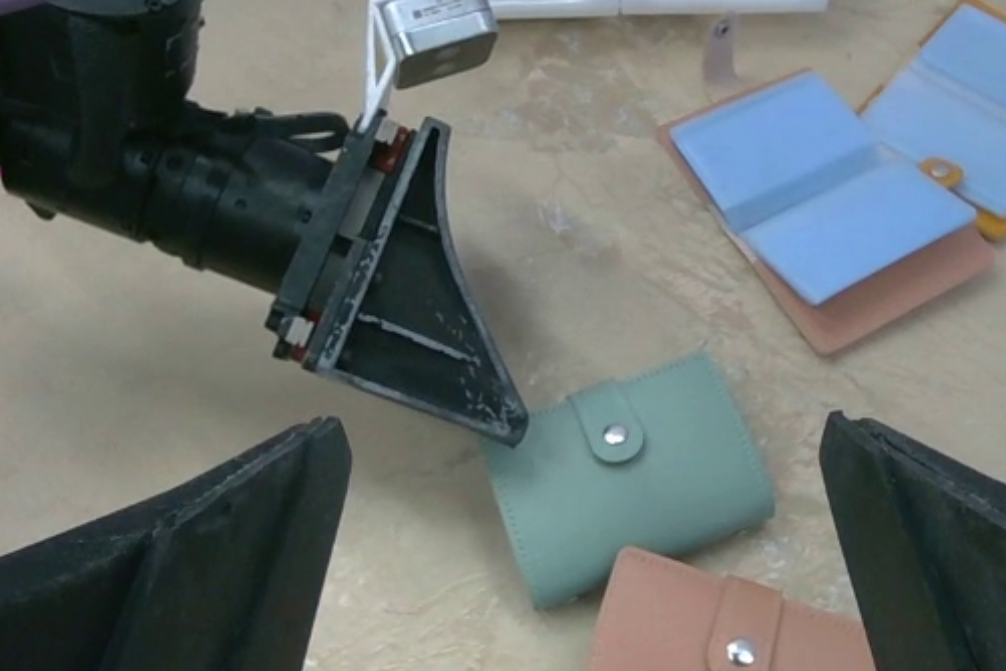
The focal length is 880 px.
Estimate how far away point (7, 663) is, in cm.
6.2
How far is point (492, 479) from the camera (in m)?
0.345
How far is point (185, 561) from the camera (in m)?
0.089
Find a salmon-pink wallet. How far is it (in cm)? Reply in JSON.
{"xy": [709, 649], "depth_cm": 30.8}
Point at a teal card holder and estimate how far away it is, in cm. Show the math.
Pixel: (633, 473)
Endpoints: (505, 523), (746, 428)
Apparent size = √((746 - 505)² + (523 - 428)²) = 259 px
Actual size ≈ 10.4 cm
Distance = focal length × actual size / apparent size = 880 × 10.4 / 259 = 35.3 cm
